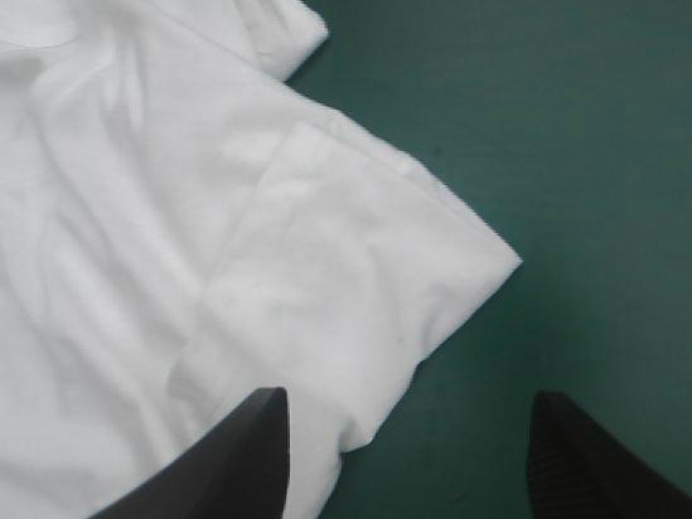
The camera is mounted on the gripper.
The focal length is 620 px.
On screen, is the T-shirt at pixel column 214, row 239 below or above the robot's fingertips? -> above
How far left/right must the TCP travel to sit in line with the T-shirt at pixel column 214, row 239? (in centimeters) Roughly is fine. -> left by 9cm
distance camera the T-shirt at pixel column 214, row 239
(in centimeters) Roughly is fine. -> 29cm
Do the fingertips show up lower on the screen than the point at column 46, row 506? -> no
